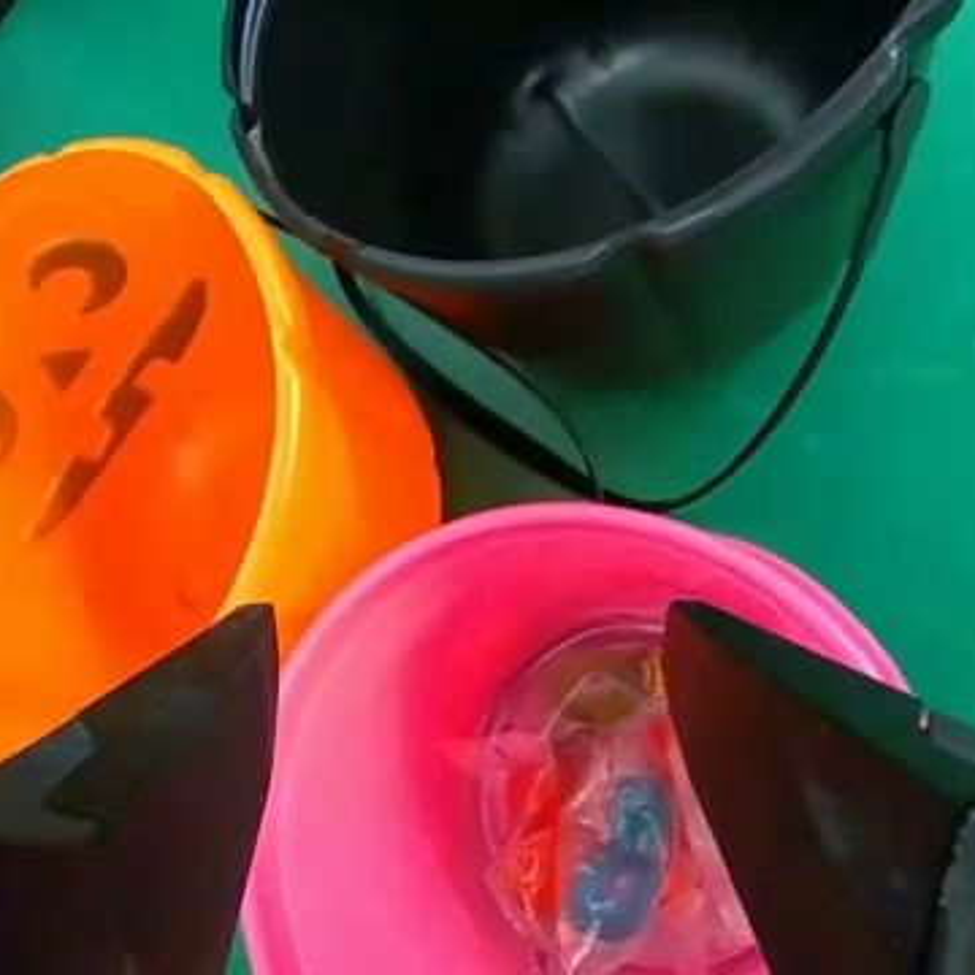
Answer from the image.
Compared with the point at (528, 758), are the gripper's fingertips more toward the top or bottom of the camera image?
Top
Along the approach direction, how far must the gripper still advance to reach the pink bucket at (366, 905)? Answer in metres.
Approximately 0.080 m
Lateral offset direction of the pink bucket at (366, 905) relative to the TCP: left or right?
Left
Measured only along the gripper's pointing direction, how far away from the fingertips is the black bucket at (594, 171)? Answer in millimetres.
Approximately 247 mm
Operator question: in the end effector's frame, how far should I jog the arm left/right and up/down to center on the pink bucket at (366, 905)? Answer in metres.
Left by 0.020 m, down by 0.126 m
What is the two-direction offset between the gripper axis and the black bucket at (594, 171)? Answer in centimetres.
Right by 6.0 cm, up by 5.3 cm
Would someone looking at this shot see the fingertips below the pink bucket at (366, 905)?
No
